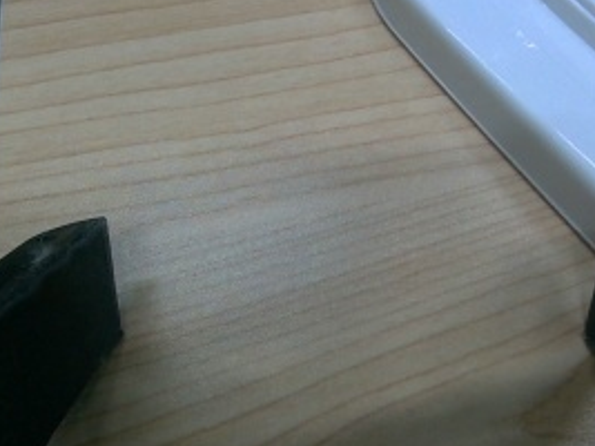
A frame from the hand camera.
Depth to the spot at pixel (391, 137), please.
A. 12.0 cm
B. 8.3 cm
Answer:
A
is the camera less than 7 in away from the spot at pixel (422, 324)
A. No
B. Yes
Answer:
B
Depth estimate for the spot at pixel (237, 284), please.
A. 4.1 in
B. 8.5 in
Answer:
A
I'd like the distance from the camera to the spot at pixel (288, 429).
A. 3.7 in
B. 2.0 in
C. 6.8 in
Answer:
A
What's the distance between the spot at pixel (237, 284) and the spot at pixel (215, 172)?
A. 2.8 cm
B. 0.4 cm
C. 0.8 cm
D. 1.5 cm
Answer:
A
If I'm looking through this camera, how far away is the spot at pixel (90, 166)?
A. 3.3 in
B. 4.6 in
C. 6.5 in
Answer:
B
